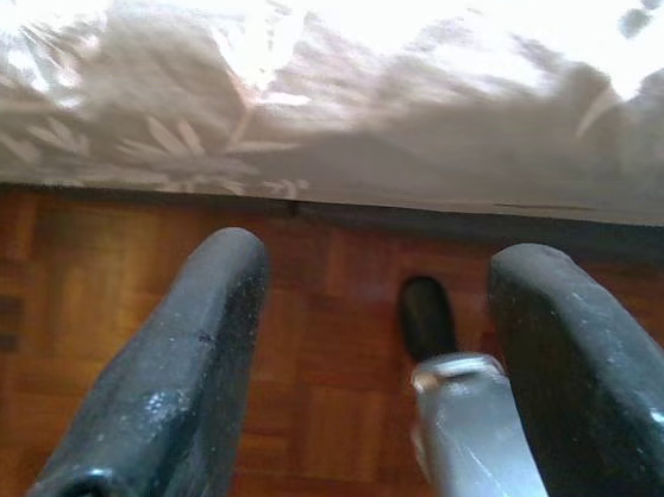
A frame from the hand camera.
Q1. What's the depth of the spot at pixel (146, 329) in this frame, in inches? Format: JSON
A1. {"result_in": 2.6}

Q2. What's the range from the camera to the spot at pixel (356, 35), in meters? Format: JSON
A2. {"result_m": 0.236}

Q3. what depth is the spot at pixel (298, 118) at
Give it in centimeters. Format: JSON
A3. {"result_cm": 27.2}

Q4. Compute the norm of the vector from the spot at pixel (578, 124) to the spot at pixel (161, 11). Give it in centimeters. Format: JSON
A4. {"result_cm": 23.2}

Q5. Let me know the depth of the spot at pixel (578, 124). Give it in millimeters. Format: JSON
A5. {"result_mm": 266}

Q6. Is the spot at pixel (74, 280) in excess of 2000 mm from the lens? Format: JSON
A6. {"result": false}

